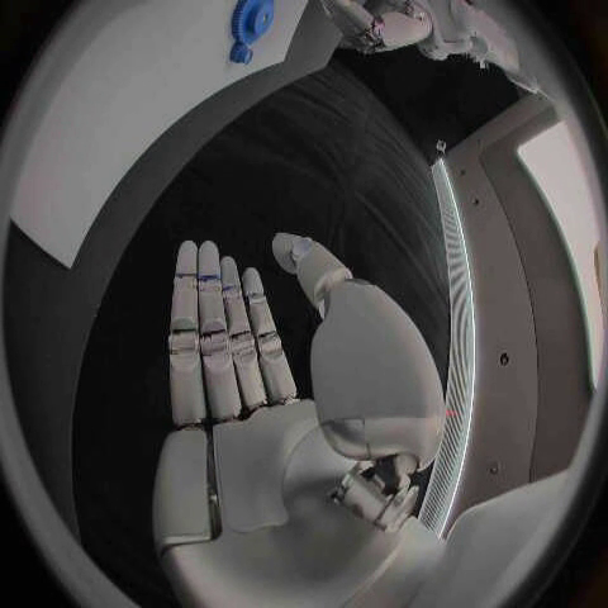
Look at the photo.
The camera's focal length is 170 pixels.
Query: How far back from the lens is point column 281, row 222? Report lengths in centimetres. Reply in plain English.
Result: From the look of it, point column 281, row 222 is 62.6 centimetres from the camera.
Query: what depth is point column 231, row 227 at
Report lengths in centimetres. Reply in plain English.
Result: Point column 231, row 227 has a depth from the camera of 53.3 centimetres.
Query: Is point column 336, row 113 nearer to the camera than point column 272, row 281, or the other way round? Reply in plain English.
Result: The nearer to the camera, of point column 272, row 281 and point column 336, row 113, is point column 272, row 281.
